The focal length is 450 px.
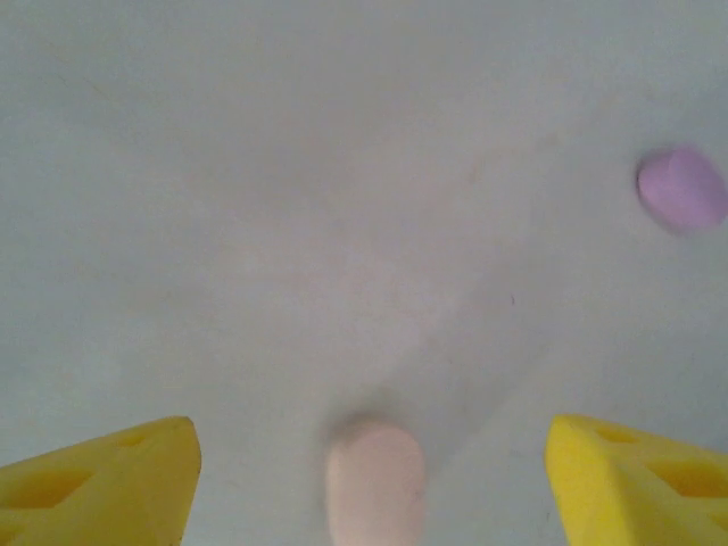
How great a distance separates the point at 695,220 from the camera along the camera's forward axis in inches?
10.84

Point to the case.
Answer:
(375, 478)

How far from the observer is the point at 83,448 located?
0.076 m

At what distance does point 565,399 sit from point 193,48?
0.868 feet

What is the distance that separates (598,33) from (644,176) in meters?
0.099

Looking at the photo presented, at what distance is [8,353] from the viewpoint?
0.164 metres

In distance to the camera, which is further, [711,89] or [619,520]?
[711,89]

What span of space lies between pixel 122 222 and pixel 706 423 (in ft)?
1.208

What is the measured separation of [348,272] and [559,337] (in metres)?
0.133

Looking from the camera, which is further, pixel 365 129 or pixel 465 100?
pixel 465 100

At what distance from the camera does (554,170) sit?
266 millimetres

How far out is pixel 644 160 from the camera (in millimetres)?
295

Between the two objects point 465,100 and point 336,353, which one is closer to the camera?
point 336,353

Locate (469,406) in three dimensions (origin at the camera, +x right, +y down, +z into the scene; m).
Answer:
(0.054, 0.071, 0.232)

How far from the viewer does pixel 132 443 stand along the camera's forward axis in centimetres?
8.0

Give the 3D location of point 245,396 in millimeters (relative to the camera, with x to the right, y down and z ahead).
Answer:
(-52, 54, 193)

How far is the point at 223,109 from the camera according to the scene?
20.0cm

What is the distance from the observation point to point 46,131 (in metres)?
0.174
